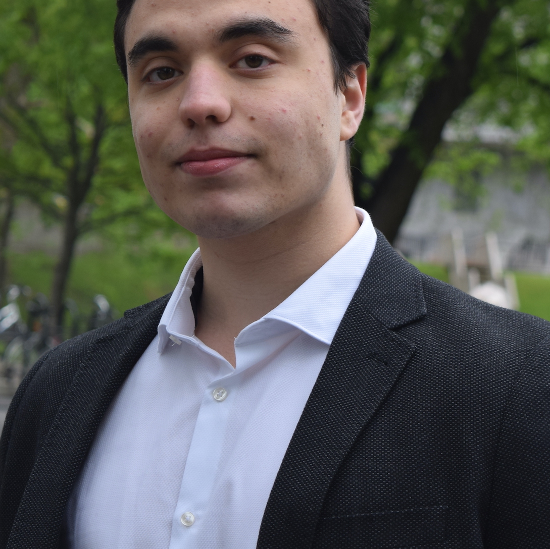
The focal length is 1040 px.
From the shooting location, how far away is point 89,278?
2801 cm

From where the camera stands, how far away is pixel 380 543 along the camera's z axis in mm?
1391

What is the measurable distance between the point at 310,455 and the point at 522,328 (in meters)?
0.35

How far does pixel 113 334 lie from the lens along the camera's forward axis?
6.41 ft

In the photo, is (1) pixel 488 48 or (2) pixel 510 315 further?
(1) pixel 488 48

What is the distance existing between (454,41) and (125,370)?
332 inches

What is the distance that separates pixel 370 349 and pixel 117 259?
25.2m

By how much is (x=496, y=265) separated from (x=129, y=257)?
11.2 metres

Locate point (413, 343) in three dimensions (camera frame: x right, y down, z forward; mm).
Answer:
(201, 100, 1528)

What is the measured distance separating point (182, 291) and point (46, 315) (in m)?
12.1

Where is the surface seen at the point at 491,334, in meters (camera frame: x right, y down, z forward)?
(0.31, 0.09, 1.50)

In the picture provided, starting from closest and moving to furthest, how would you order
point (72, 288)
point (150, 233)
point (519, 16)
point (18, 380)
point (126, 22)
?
point (126, 22), point (519, 16), point (18, 380), point (150, 233), point (72, 288)

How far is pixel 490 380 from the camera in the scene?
1438 mm

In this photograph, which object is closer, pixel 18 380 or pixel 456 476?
pixel 456 476

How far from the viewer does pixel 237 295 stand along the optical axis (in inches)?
67.7

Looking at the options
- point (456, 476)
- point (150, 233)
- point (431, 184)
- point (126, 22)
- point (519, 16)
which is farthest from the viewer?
point (431, 184)

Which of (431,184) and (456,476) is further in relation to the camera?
(431,184)

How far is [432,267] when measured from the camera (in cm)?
3366

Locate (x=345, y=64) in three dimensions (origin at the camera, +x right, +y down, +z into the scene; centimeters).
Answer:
(12, -35, 170)

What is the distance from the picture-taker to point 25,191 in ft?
51.5

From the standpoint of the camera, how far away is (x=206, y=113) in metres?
1.53

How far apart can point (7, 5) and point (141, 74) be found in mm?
13074

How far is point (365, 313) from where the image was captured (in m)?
1.60
